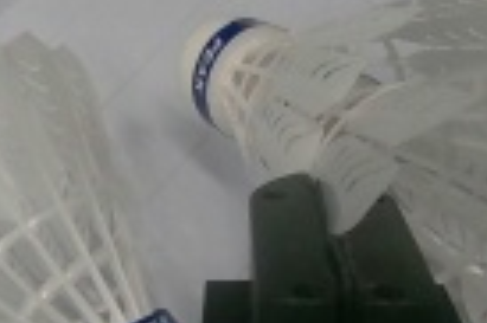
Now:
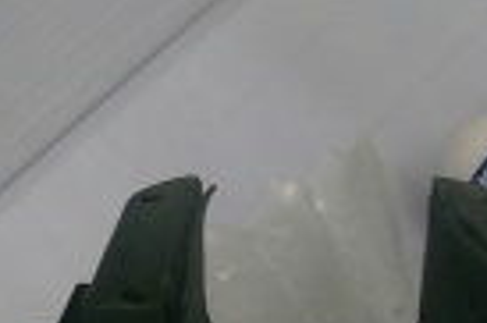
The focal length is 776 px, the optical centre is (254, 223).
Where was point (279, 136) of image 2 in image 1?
hidden
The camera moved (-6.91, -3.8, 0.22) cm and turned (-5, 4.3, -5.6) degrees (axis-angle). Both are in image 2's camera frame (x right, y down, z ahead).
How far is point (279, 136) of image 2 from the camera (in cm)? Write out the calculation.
Same point in image 1: hidden, so can't triangulate
Depth by eye ≈ 19.6 cm
